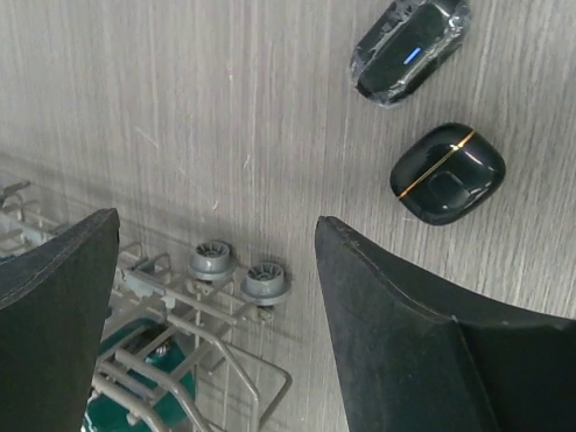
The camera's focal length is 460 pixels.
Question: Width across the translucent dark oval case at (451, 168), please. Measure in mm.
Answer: 50 mm.

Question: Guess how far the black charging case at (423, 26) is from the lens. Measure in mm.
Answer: 213 mm.

